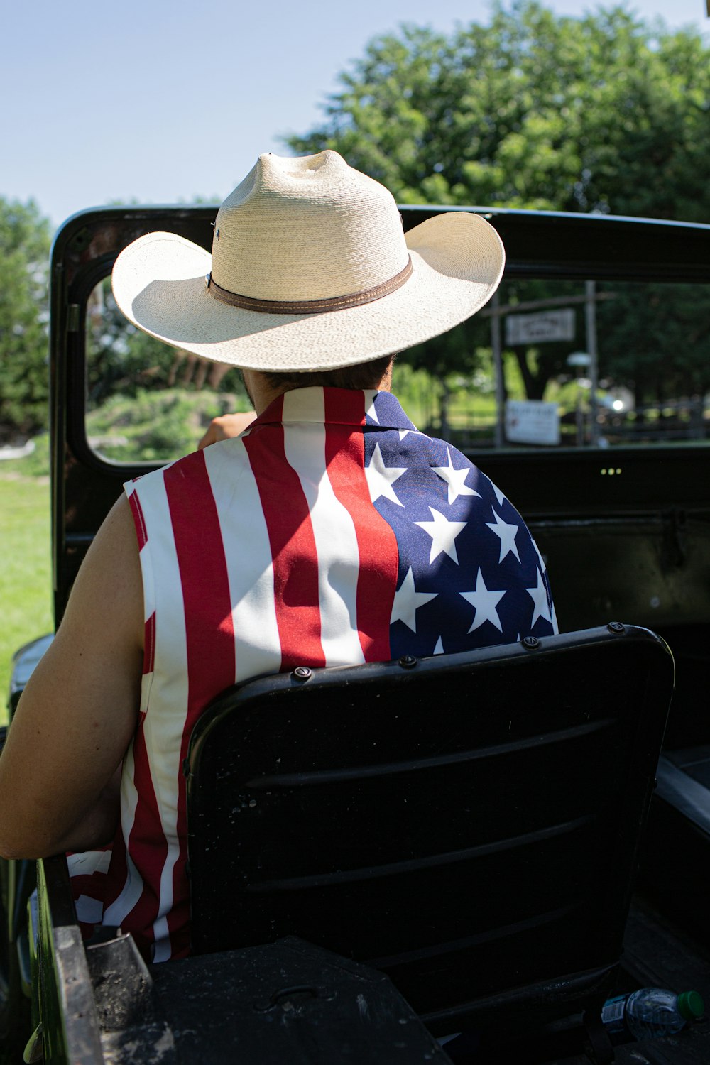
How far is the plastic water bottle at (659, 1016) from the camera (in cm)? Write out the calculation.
Opposite edges: (601, 1021), (704, 1004)
True size ≈ 19.7 cm
Apparent size = √((704 − 601)² + (1021 − 1004)²) = 104 px
Focal length ≈ 870 px
Distance = focal length × true size ÷ apparent size = 870 × 19.7 ÷ 104 = 164.8 cm
